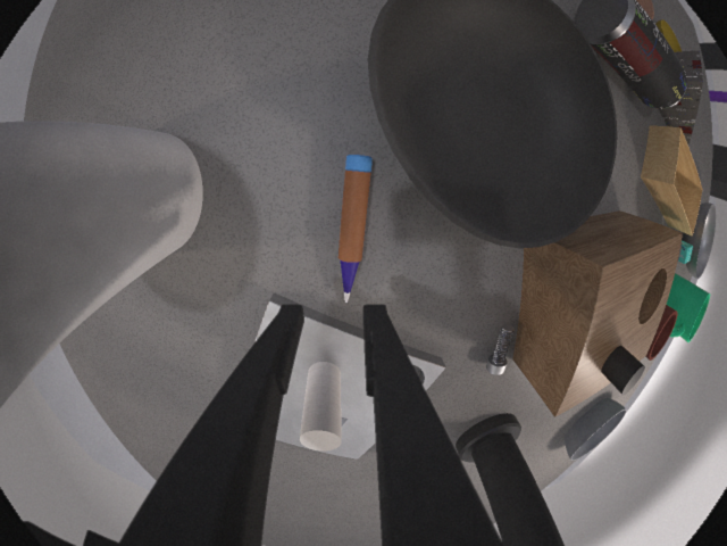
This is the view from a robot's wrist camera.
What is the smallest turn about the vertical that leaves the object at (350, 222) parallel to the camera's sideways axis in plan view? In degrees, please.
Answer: 84
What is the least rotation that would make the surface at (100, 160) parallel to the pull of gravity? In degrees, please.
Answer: 1
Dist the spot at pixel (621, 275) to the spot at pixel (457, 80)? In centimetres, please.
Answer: 15.7
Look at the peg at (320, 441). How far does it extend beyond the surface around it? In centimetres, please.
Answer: 6.2
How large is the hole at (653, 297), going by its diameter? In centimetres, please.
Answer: 5.0
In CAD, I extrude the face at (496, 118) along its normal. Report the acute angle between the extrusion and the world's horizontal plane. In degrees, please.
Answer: 90
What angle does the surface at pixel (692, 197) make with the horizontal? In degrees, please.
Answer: 90
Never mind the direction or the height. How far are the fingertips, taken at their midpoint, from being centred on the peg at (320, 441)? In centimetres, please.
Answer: 8.9
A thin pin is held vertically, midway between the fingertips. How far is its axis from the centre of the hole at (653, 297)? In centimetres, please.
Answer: 24.4
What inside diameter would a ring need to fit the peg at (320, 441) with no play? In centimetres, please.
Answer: 2.5
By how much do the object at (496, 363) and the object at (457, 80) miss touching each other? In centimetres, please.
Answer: 9.0
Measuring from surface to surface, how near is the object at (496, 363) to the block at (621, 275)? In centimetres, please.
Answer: 1.2
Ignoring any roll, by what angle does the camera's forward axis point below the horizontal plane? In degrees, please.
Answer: 67
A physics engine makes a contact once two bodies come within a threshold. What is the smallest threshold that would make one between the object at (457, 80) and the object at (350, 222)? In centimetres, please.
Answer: 2.0
